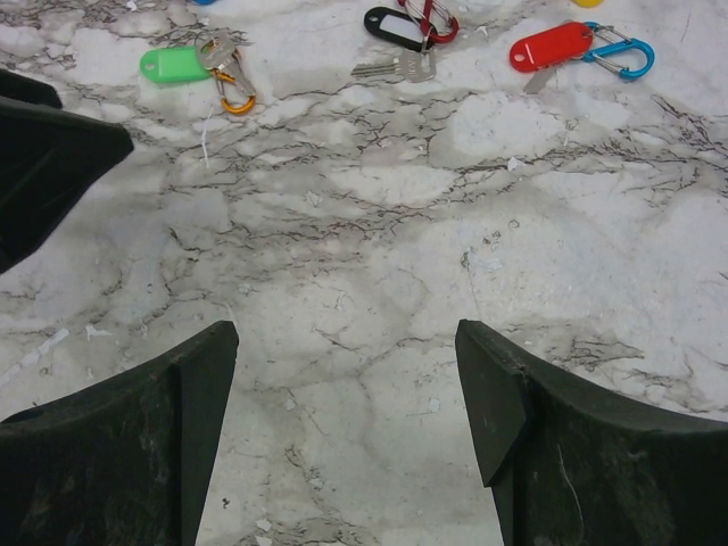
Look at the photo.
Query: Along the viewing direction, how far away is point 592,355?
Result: about 248 mm
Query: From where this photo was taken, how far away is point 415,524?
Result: about 243 mm
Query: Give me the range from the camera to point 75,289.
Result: about 279 mm
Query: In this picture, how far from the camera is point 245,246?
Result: about 274 mm
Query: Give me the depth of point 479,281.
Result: about 259 mm
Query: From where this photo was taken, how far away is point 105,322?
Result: about 274 mm
